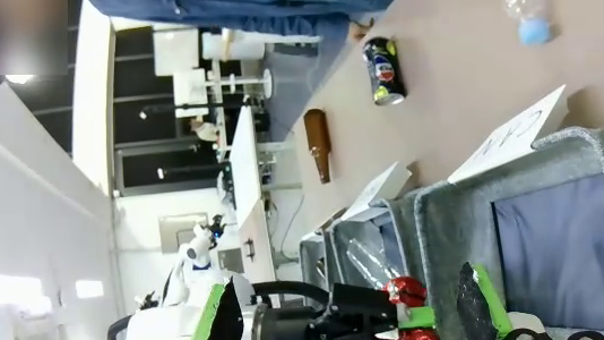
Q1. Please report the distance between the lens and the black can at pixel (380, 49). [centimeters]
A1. approximately 67.8 cm

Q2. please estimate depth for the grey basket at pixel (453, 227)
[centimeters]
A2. approximately 51.6 cm

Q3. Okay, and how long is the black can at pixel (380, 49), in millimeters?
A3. approximately 119 mm

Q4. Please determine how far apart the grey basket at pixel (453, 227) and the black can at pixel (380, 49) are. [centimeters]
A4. approximately 33.8 cm

